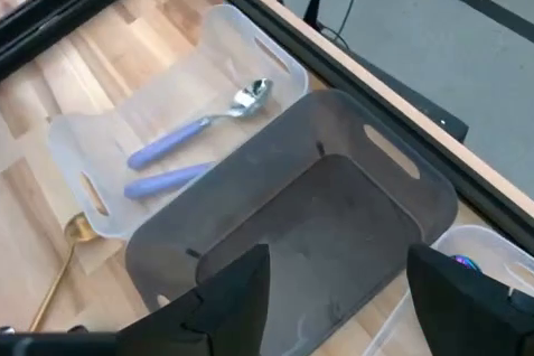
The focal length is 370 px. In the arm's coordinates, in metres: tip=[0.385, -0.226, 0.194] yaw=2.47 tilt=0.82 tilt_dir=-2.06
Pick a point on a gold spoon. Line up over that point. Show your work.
Gold spoon: pixel (80, 233)
Where the gripper would land: (369, 323)
Offset right in the image ≈ -0.271 m
Offset up in the image ≈ 0.084 m
Image right, in the arm's axes = (cos(yaw), sin(yaw)) = (cos(2.47), sin(2.47)) = (-0.783, 0.622)
Image up, in the arm's axes = (-sin(yaw), cos(yaw)) = (-0.622, -0.783)
Move = offset right · image right + offset up · image up = -0.271 · (-0.783, 0.622) + 0.084 · (-0.622, -0.783) = (0.160, -0.234) m
Goal = tip + move = (0.385, -0.226) + (0.160, -0.234) = (0.545, -0.460) m
Distance to move = √(0.160² + (-0.234)²) = 0.283 m
Lined up before moving (within 0.02 m)? 0.283 ≥ 0.02, so no
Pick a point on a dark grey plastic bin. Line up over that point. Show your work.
Dark grey plastic bin: pixel (310, 193)
Where the gripper would land: (369, 323)
Offset right in the image ≈ -0.045 m
Offset up in the image ≈ 0.111 m
Image right, in the arm's axes = (cos(yaw), sin(yaw)) = (cos(2.47), sin(2.47)) = (-0.783, 0.622)
Image up, in the arm's axes = (-sin(yaw), cos(yaw)) = (-0.622, -0.783)
Move = offset right · image right + offset up · image up = -0.045 · (-0.783, 0.622) + 0.111 · (-0.622, -0.783) = (-0.034, -0.115) m
Goal = tip + move = (0.385, -0.226) + (-0.034, -0.115) = (0.351, -0.341) m
Distance to move = √((-0.034)² + (-0.115)²) = 0.120 m
Lined up before moving (within 0.02 m)? 0.120 ≥ 0.02, so no
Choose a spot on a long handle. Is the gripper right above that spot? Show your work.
Long handle: pixel (161, 146)
Where the gripper would land: (369, 323)
Offset right in the image ≈ -0.194 m
Offset up in the image ≈ 0.168 m
Image right, in the arm's axes = (cos(yaw), sin(yaw)) = (cos(2.47), sin(2.47)) = (-0.783, 0.622)
Image up, in the arm's axes = (-sin(yaw), cos(yaw)) = (-0.622, -0.783)
Move = offset right · image right + offset up · image up = -0.194 · (-0.783, 0.622) + 0.168 · (-0.622, -0.783) = (0.047, -0.252) m
Goal = tip + move = (0.385, -0.226) + (0.047, -0.252) = (0.432, -0.478) m
Distance to move = √(0.047² + (-0.252)²) = 0.256 m
Lined up (within 0.02 m)? 0.256 ≥ 0.02, so no
